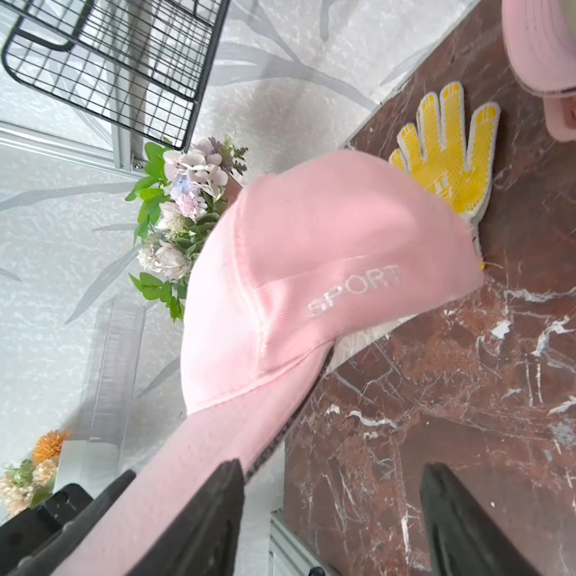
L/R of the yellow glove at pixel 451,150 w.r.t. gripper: right
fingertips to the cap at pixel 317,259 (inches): 3.0
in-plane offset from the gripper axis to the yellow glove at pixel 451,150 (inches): 5.6 right, then 2.2 up
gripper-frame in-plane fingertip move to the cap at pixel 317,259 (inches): 0.2 left, then 1.5 up
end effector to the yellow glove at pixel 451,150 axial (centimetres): 35.3
